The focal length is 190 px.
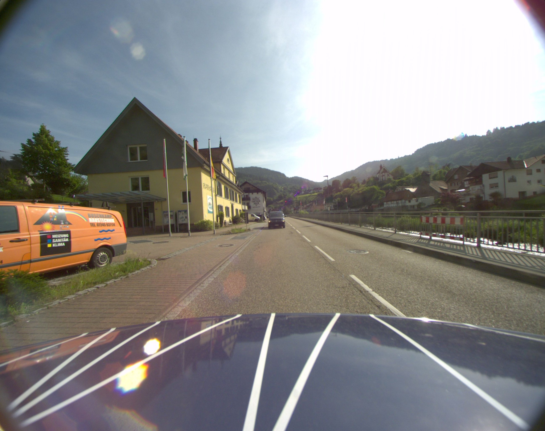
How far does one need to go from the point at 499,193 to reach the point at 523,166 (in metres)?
8.03

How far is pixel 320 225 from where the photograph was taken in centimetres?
2324

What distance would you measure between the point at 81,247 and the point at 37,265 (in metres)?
0.97

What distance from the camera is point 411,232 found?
31.7 feet

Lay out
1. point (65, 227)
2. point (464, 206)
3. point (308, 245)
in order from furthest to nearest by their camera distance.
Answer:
1. point (464, 206)
2. point (308, 245)
3. point (65, 227)

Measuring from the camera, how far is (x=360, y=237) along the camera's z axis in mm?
12004

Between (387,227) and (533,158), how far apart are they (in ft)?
225

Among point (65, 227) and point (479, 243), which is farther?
point (479, 243)

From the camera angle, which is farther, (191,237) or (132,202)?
(132,202)

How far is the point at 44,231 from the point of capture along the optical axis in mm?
4384

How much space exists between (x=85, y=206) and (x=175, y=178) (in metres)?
12.9

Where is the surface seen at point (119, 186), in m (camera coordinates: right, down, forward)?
(-16.17, -3.21, 20.04)

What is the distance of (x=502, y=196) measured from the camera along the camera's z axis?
4648 cm

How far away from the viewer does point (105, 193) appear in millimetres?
20063

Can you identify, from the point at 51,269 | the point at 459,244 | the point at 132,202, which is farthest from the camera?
the point at 132,202

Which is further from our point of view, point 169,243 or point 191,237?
point 191,237

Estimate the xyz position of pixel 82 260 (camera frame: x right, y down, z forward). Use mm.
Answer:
(-5119, 1151, 5131)

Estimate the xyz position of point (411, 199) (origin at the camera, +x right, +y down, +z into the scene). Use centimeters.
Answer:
(5498, -739, 7651)

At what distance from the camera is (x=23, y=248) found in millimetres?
3943

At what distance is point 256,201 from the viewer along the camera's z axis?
66287mm

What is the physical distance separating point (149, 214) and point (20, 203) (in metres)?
9.00

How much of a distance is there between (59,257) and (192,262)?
11.0 feet

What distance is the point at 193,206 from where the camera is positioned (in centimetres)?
1988
